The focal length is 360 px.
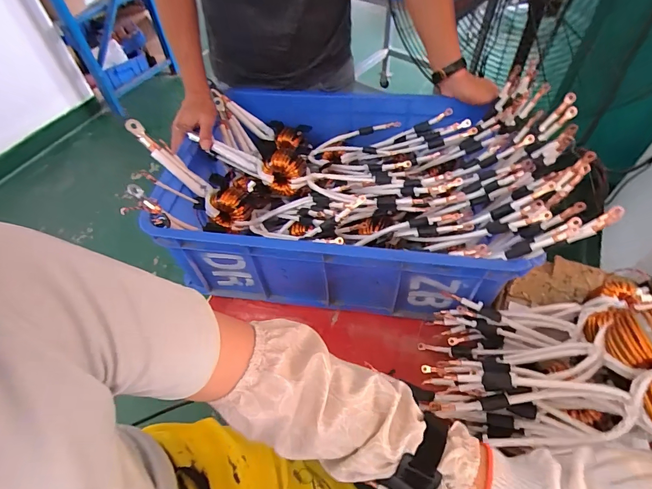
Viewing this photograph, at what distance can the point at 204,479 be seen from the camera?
1.368 feet

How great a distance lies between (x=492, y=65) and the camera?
1026mm

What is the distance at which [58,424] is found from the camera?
175 millimetres

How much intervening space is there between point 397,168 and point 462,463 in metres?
0.545

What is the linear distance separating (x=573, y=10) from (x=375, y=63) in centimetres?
105.9

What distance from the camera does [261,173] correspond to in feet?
2.301

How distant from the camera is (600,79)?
1.520m

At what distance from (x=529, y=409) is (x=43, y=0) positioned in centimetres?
274.0

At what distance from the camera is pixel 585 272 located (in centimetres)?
65.6

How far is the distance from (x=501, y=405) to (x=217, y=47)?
33.96 inches

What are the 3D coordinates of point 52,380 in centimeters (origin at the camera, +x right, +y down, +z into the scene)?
(-13.0, 6.5, 17.4)

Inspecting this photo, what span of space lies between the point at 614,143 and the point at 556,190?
4.568ft

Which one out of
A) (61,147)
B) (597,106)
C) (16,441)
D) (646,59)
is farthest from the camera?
(61,147)

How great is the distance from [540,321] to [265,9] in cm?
74.3

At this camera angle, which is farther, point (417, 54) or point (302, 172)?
point (417, 54)

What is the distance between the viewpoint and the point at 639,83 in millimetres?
1419

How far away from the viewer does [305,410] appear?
321 millimetres

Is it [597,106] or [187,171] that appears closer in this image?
[187,171]

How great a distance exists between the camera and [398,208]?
62.9 centimetres

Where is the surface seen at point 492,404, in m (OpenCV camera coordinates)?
(0.199, 0.190, 0.435)

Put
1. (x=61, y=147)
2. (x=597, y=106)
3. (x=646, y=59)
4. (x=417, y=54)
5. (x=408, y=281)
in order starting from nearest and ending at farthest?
(x=408, y=281)
(x=417, y=54)
(x=646, y=59)
(x=597, y=106)
(x=61, y=147)

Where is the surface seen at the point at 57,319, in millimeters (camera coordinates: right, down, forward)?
(-132, 37, 179)

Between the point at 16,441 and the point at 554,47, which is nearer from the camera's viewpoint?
the point at 16,441
